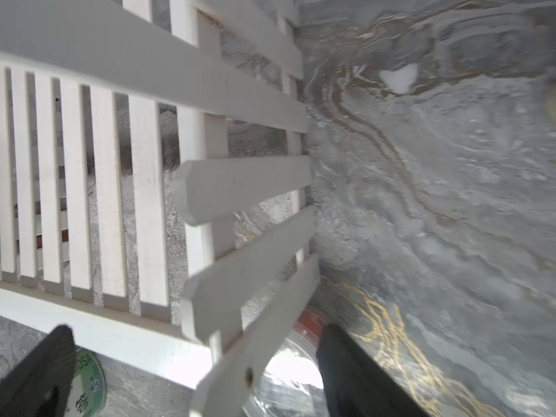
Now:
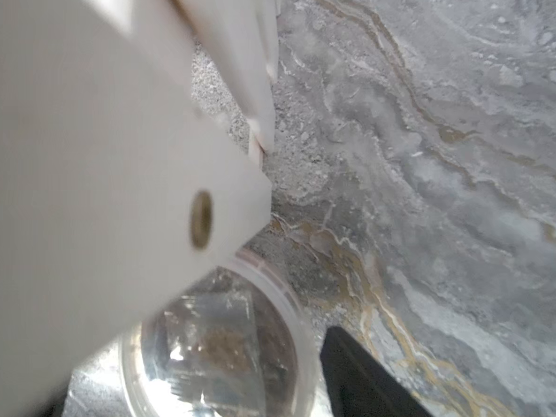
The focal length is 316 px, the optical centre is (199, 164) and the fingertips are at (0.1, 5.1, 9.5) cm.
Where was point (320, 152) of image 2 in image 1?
[349, 233]
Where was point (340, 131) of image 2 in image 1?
[362, 218]
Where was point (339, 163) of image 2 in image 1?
[364, 241]
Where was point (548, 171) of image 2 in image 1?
[524, 248]
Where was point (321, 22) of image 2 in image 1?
[338, 137]
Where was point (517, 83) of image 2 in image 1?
[495, 181]
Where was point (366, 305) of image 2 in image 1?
[395, 340]
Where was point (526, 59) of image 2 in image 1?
[501, 162]
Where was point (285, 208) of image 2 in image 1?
[329, 272]
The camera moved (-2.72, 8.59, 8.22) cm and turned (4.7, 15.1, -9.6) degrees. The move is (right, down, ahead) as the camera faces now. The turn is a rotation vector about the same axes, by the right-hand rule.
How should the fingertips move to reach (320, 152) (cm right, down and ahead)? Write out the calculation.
Match in image 1: (349, 233)
Lens distortion: small
With the camera's turn undone = (349, 233) rotated by (-4.7, -15.1, 9.6) degrees = (244, 270)
Parallax in y = 270 - 152 = 118 px
Pixels from centre = 270 - 164 = 106 px
Depth = (focal length * move down - pixels from centre * move ahead) / parallax = (316 * 8.59 - 106 * 8.22) / 118 = (2714.44 - 871.32) / 118 = 1843.12 / 118 = 15.6 cm
Right of the camera = (x - centre x) * depth / focal length = (320 - 199) * 15.6 / 316 = 6.0 cm
Down from the camera = (y - centre y) * depth / focal length = (152 - 164) * 15.6 / 316 = -0.6 cm
Offset = (right, down, depth) - fingertips = (6.0, -0.6, 15.6) - (0.1, 5.1, 9.5) = (5.9, -5.7, 6.1) cm
Is that point where the fingertips would close? no
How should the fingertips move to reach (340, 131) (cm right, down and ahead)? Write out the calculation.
Match in image 1: (362, 218)
Lens distortion: small
With the camera's turn undone = (362, 218) rotated by (-4.7, -15.1, 9.6) degrees = (257, 257)
Parallax in y = 257 - 131 = 126 px
Pixels from centre = 257 - 164 = 93 px
Depth = (focal length * move down - pixels from centre * move ahead) / parallax = (316 * 8.59 - 93 * 8.22) / 126 = (2714.44 - 764.46) / 126 = 1949.98 / 126 = 15.5 cm
Right of the camera = (x - centre x) * depth / focal length = (340 - 199) * 15.5 / 316 = 6.9 cm
Down from the camera = (y - centre y) * depth / focal length = (131 - 164) * 15.5 / 316 = -1.6 cm
Offset = (right, down, depth) - fingertips = (6.9, -1.6, 15.5) - (0.1, 5.1, 9.5) = (6.8, -6.7, 6.0) cm
Is that point where the fingertips would close? no
